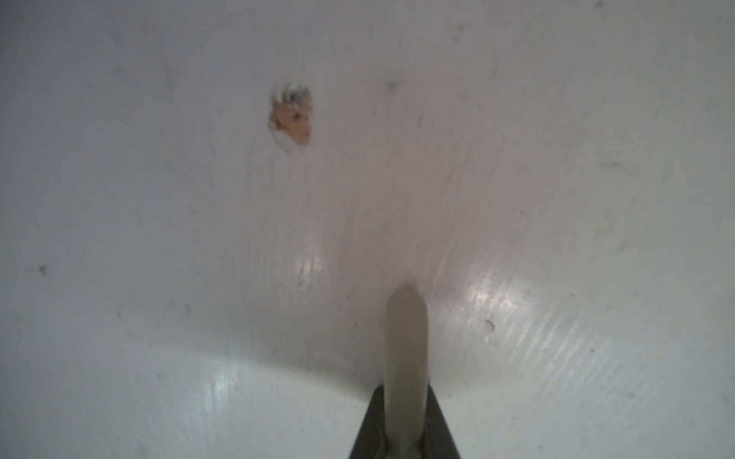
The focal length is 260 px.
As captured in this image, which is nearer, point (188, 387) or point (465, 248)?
point (465, 248)

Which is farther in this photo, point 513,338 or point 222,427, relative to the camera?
point 222,427

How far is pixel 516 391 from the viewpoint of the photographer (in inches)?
3.46

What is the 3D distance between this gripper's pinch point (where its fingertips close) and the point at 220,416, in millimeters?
61

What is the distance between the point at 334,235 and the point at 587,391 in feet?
0.323

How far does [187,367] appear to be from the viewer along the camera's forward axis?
8.5 centimetres

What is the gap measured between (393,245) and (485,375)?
54 mm

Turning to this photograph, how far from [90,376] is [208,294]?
0.057 m

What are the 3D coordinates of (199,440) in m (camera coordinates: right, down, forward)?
(-0.072, 0.074, 0.101)

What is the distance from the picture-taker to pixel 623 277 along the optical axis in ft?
0.227

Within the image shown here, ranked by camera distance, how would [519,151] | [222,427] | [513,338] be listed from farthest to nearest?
[222,427], [513,338], [519,151]

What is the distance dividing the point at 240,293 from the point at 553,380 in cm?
10.2

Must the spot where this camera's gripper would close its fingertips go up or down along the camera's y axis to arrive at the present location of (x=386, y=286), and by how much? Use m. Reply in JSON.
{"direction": "up", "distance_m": 0.038}

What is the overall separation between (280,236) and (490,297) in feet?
0.194

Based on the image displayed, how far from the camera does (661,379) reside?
0.085 metres

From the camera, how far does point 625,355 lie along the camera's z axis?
0.265 feet

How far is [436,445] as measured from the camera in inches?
2.52

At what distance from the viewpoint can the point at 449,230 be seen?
0.065 metres

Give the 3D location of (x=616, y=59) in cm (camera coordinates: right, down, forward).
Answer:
(4.6, -3.3, 5.0)

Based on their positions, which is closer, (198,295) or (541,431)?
(198,295)

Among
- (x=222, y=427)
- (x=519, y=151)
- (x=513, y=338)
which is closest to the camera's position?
(x=519, y=151)

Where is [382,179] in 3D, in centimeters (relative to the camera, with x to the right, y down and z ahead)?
(0.0, -1.3, 6.0)

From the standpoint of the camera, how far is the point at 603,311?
0.243 ft

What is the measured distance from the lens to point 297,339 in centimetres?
7.9

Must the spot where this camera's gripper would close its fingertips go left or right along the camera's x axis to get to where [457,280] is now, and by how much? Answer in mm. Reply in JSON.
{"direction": "right", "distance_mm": 21}

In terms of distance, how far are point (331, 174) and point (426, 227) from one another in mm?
26

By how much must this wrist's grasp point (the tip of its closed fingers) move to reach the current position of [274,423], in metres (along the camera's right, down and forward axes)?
(-0.041, 0.015, 0.002)
